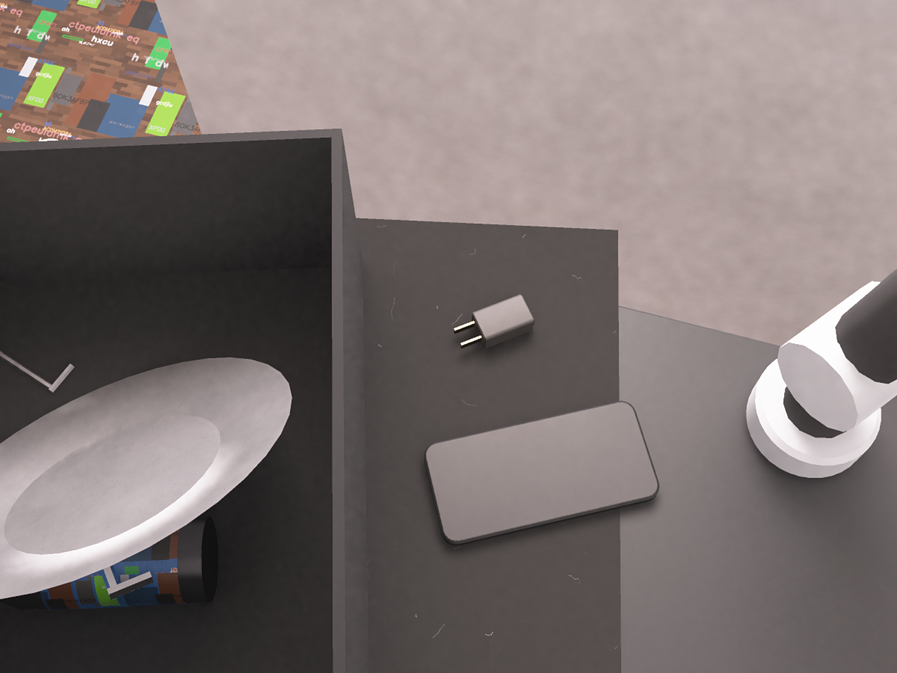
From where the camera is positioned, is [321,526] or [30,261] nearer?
[321,526]

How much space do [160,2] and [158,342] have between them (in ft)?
1.614

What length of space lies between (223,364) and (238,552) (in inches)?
5.05

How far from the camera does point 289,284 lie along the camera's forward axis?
2.774 feet

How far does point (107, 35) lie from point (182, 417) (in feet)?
4.825

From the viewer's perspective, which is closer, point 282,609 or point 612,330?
point 282,609

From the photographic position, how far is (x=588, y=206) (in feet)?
4.194

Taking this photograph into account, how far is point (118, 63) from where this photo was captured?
6.568 feet

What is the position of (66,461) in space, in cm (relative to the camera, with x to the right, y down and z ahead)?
(-25.3, 8.3, 75.1)

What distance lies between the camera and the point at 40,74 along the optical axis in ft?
6.540

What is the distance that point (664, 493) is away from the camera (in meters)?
0.780

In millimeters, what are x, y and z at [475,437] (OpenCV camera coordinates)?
(19, 70, 788)

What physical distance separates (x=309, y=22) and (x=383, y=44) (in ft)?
0.253

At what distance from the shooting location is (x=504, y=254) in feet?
2.817

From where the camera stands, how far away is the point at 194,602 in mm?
719

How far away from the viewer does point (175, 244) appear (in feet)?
2.661

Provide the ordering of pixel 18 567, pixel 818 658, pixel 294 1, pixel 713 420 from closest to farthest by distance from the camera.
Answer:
pixel 18 567 → pixel 818 658 → pixel 713 420 → pixel 294 1
